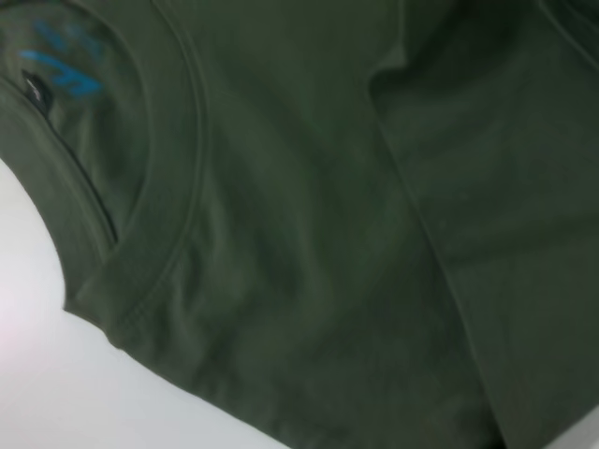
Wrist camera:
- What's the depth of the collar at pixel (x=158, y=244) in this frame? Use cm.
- 22.4 centimetres or so.
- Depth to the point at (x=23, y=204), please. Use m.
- Approximately 0.243 metres.
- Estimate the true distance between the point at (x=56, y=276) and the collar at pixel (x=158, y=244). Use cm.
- I get 4.8 centimetres.
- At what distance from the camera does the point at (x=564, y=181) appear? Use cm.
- Depth: 19.0 centimetres.
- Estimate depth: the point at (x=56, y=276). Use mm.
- Estimated at 236 millimetres.
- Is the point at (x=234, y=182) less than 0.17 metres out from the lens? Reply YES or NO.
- NO.
